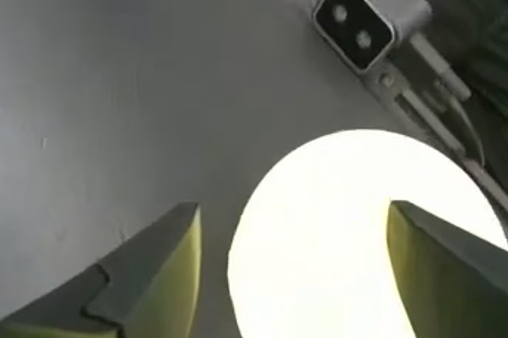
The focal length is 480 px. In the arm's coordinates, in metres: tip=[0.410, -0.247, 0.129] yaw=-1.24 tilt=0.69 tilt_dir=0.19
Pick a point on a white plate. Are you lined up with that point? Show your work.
White plate: at (360, 260)
Spot straight below the gripper: (275, 243)
Error right in the picture ≈ 0.025 m
Error up in the picture ≈ -0.004 m
Picture right, in the arm's axes = (cos(yaw), sin(yaw)) = (cos(-1.24), sin(-1.24)) = (0.325, -0.946)
Picture up, in the arm's axes = (-sin(yaw), cos(yaw)) = (0.946, 0.325)
Move = error right × picture right + error up × picture up = 0.025 × (0.325, -0.946) + (-0.004) × (0.946, 0.325) = (0.004, -0.025) m
Target = tip + move = (0.410, -0.247) + (0.004, -0.025) = (0.414, -0.272) m
Distance to move = √(0.004² + (-0.025)²) = 0.025 m
Lined up (within 0.02 m)? 0.025 ≥ 0.02, so no
